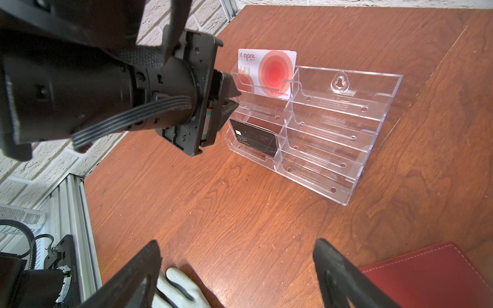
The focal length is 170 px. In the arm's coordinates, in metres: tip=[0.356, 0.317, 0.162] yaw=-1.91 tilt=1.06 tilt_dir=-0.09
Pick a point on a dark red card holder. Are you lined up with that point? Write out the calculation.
Dark red card holder: at (427, 272)
Where the gripper would land if lowered straight down: (284, 254)
Gap right in the image ≈ 0.129 m
Gap up in the image ≈ -0.016 m
Image right, in the arm's axes = (cos(yaw), sin(yaw)) = (cos(-1.91), sin(-1.91)) = (-0.333, -0.943)
Image up, in the arm's axes = (-sin(yaw), cos(yaw)) = (0.943, -0.333)
Move = gap right * image right + gap up * image up = 0.129 * (-0.333, -0.943) + (-0.016) * (0.943, -0.333) = (-0.058, -0.116) m
Goal = tip + move = (0.356, 0.317) + (-0.058, -0.116) = (0.298, 0.201) m
Distance to move = sqrt((-0.058)^2 + (-0.116)^2) = 0.130 m
Lined up (within 0.02 m)? 0.130 >= 0.02, so no
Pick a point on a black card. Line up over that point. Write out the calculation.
Black card: at (254, 139)
Where the gripper would land if lowered straight down: (284, 254)
Gap right in the image ≈ -0.021 m
Gap up in the image ≈ 0.154 m
Image right, in the arm's axes = (cos(yaw), sin(yaw)) = (cos(-1.91), sin(-1.91)) = (-0.333, -0.943)
Image up, in the arm's axes = (-sin(yaw), cos(yaw)) = (0.943, -0.333)
Move = gap right * image right + gap up * image up = -0.021 * (-0.333, -0.943) + 0.154 * (0.943, -0.333) = (0.152, -0.031) m
Goal = tip + move = (0.356, 0.317) + (0.152, -0.031) = (0.508, 0.286) m
Distance to move = sqrt(0.152^2 + (-0.031)^2) = 0.155 m
Lined up before the move (within 0.02 m)? 0.155 >= 0.02, so no
